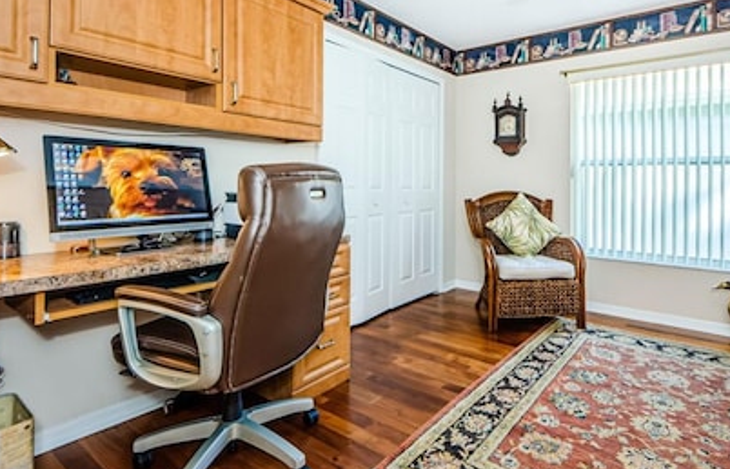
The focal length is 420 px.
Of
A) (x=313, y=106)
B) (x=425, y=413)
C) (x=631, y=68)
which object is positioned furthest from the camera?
(x=631, y=68)

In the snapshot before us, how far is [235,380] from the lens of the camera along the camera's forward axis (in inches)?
58.7

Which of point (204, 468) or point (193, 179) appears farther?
point (193, 179)

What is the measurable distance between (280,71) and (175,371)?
5.27 ft

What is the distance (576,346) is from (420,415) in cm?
137

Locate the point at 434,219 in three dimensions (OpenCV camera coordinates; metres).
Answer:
(0.74, -0.17, 4.16)

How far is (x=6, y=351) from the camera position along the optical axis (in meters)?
1.89

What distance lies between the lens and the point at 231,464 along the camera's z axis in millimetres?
1842

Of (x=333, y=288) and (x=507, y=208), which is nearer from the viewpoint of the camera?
(x=333, y=288)

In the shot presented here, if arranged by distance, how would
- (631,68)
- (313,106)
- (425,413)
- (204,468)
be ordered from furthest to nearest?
1. (631,68)
2. (313,106)
3. (425,413)
4. (204,468)

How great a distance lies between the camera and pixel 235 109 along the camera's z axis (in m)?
2.18

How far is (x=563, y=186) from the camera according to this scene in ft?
12.0

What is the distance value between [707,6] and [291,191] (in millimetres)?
3500

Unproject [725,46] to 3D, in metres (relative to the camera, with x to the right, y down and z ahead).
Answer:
(2.68, -1.39, 2.68)

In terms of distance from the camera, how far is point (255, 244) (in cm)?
136

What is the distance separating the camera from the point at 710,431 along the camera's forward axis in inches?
70.5

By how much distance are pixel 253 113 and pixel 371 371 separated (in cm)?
162

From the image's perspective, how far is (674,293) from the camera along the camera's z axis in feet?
10.2

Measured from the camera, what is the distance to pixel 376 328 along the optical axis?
3340 mm

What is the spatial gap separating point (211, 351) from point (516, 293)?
7.71 ft

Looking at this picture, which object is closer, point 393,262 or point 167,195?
point 167,195

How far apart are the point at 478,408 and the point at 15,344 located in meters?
2.02

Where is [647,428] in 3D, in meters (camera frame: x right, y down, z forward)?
(1.31, 0.88, 1.85)
